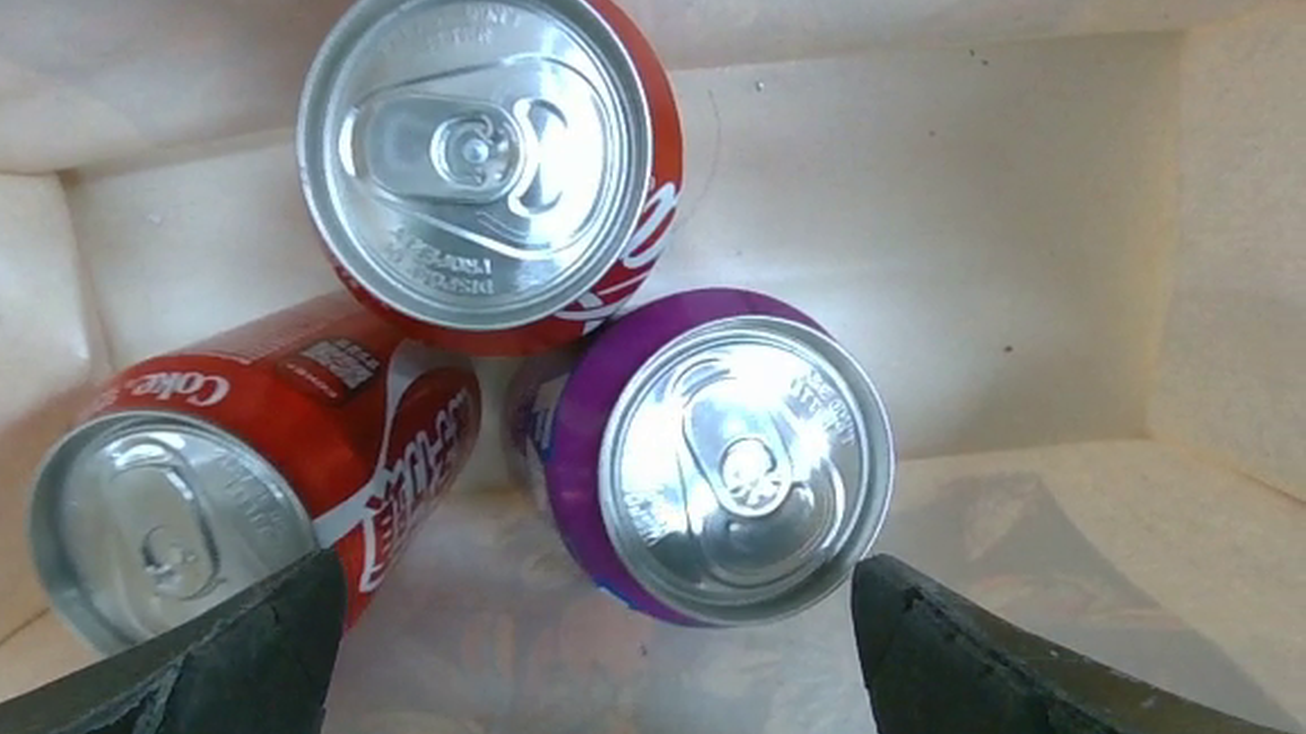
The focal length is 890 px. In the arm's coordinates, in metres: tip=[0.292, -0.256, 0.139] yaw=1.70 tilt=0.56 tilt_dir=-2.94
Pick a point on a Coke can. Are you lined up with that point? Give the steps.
Coke can: at (489, 136)
Spot straight below the gripper: (600, 575)
Gap right in the image ≈ -0.016 m
Gap up in the image ≈ 0.071 m
Image right, in the arm's axes = (cos(yaw), sin(yaw)) = (cos(1.70), sin(1.70)) = (-0.129, 0.992)
Image up, in the arm's axes = (-sin(yaw), cos(yaw)) = (-0.992, -0.129)
Move = gap right × image right + gap up × image up = -0.016 × (-0.129, 0.992) + 0.071 × (-0.992, -0.129) = (-0.068, -0.025) m
Target = tip + move = (0.292, -0.256) + (-0.068, -0.025) = (0.224, -0.281) m
Distance to move = √((-0.068)² + (-0.025)²) = 0.072 m
Lined up (within 0.02 m)? 0.072 ≥ 0.02, so no
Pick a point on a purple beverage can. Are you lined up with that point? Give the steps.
Purple beverage can: at (706, 455)
Spot straight below the gripper: (600, 575)
Gap right in the image ≈ 0.018 m
Gap up in the image ≈ 0.021 m
Image right, in the arm's axes = (cos(yaw), sin(yaw)) = (cos(1.70), sin(1.70)) = (-0.129, 0.992)
Image up, in the arm's axes = (-sin(yaw), cos(yaw)) = (-0.992, -0.129)
Move = gap right × image right + gap up × image up = 0.018 × (-0.129, 0.992) + 0.021 × (-0.992, -0.129) = (-0.023, 0.015) m
Target = tip + move = (0.292, -0.256) + (-0.023, 0.015) = (0.269, -0.241) m
Distance to move = √((-0.023)² + 0.015²) = 0.027 m
Lined up (within 0.02 m)? 0.027 ≥ 0.02, so no
